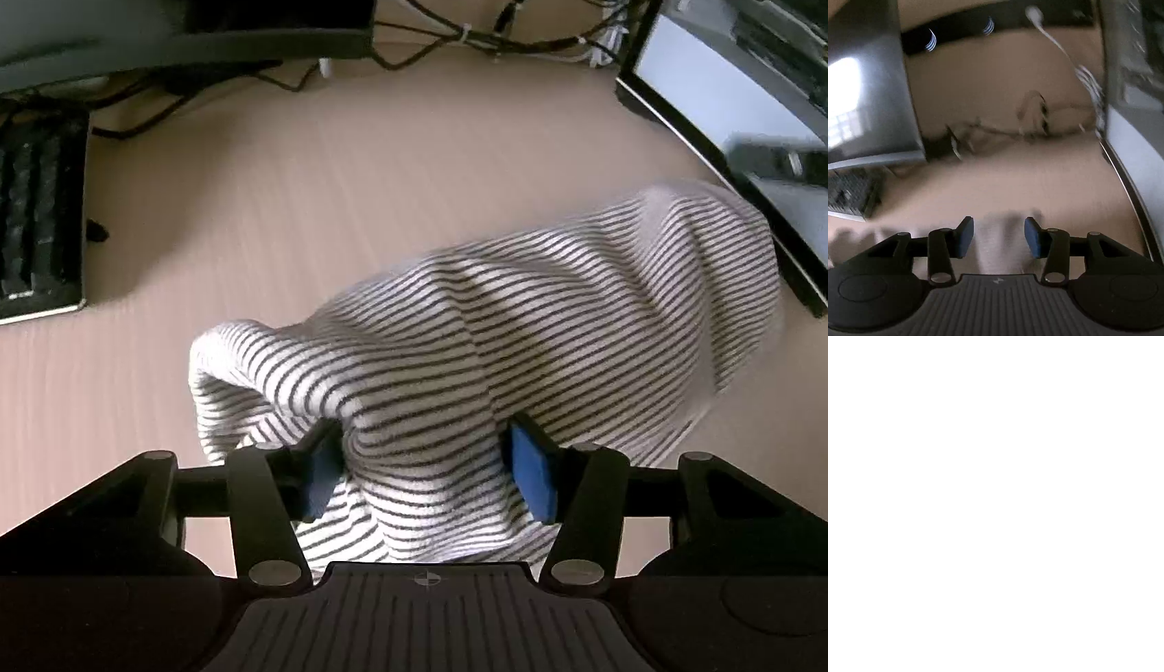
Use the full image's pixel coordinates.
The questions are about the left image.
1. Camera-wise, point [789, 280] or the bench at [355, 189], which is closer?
The bench at [355, 189].
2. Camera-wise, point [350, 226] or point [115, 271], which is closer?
Point [115, 271].
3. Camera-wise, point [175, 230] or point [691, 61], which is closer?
Point [175, 230].
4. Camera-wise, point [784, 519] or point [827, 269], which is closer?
Point [784, 519].
